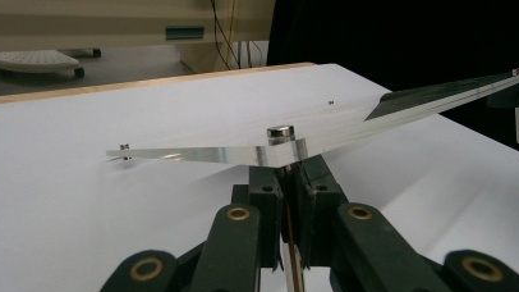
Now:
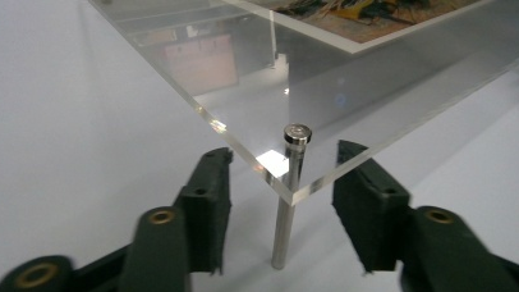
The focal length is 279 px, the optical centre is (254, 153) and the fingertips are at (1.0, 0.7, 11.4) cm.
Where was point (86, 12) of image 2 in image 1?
[106, 175]
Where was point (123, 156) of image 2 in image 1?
out of view
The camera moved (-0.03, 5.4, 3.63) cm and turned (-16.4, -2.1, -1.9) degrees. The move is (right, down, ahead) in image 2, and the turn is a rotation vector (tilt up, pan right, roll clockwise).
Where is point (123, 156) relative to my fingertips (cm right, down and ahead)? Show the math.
In image 1: out of view, so can't triangulate
Depth ≈ 13.8 cm
Right of the camera = (x - centre x) · depth / focal length = (123 - 254) · 13.8 / 279 = -6.5 cm
Down from the camera = (y - centre y) · depth / focal length = (156 - 153) · 13.8 / 279 = 0.1 cm
From the fingertips = (right, down, depth) - fingertips = (-6.5, 0.1, 13.8) - (1.0, 0.7, 11.4) = (-7.5, -0.6, 2.4) cm
Between the fingers? no
